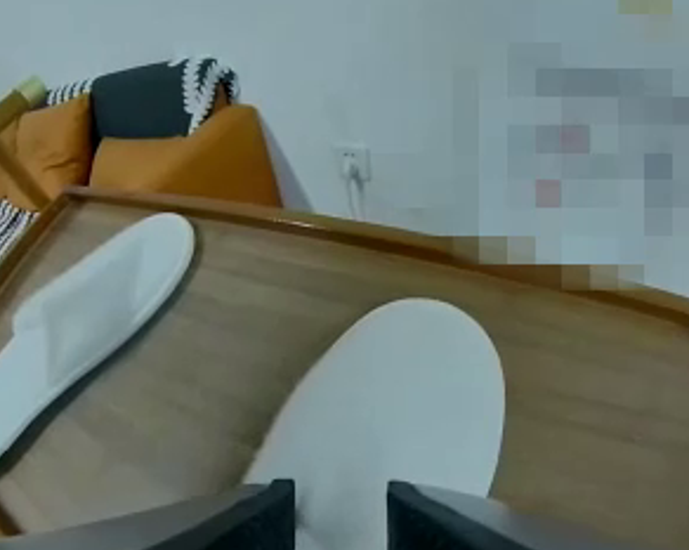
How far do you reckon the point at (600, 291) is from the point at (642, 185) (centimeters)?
~28.5 centimeters.
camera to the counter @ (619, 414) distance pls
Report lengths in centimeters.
~15.5 centimeters.
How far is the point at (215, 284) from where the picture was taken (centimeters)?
~25.3 centimeters.
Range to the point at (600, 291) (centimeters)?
~19.4 centimeters.
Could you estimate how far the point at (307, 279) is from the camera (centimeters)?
~24.2 centimeters.
